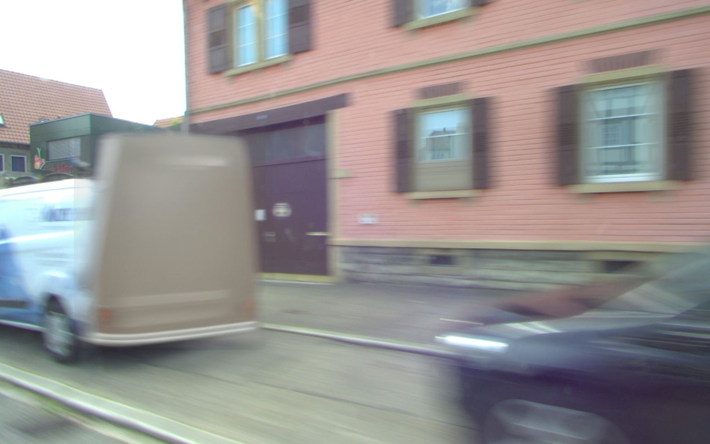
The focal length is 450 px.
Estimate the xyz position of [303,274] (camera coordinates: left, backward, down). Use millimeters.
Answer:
(1184, -10271, 1139)

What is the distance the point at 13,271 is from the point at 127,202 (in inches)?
77.2

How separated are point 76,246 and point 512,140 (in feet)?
21.6

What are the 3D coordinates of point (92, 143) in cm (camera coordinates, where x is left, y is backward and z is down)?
(1546, -2660, -441)

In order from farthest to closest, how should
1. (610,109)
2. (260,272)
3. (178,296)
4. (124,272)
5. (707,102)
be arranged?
(260,272)
(610,109)
(707,102)
(178,296)
(124,272)

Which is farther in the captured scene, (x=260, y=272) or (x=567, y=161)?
(x=260, y=272)

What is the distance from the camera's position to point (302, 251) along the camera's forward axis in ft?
33.7

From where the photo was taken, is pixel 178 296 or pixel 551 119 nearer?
pixel 178 296

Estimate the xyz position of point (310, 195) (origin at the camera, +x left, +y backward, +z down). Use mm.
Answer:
(989, -10152, -583)

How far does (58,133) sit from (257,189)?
2369cm

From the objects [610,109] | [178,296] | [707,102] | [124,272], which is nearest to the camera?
[124,272]

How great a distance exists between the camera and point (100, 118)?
26749 millimetres

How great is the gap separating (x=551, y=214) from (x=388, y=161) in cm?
315

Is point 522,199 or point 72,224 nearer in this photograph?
point 72,224

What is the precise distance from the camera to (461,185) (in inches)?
329

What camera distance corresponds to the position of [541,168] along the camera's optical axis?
750 cm

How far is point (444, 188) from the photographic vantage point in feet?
28.0

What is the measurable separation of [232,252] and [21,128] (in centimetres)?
3608

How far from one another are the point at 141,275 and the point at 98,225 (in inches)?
25.4

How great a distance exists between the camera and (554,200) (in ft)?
24.4

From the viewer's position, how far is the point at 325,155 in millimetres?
9845

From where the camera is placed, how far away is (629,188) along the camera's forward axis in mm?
6832

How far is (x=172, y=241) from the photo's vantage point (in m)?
5.07
